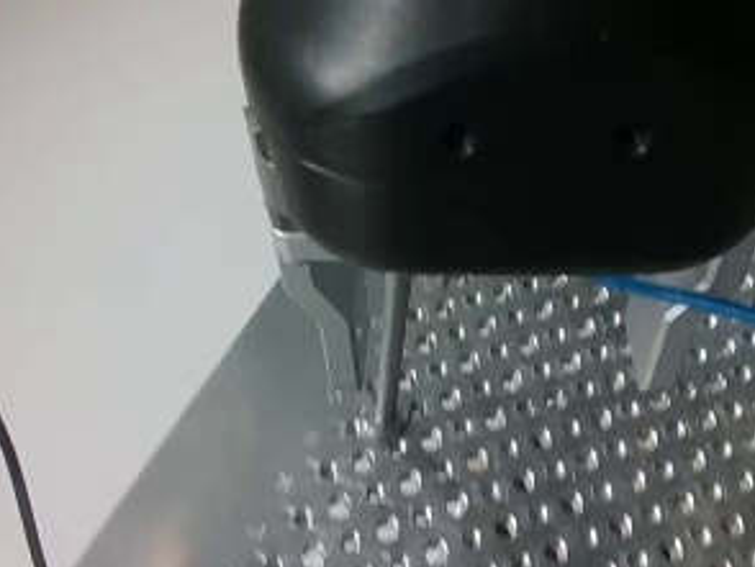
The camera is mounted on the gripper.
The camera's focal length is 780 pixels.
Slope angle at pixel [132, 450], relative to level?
~0 degrees
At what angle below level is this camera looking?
~54 degrees
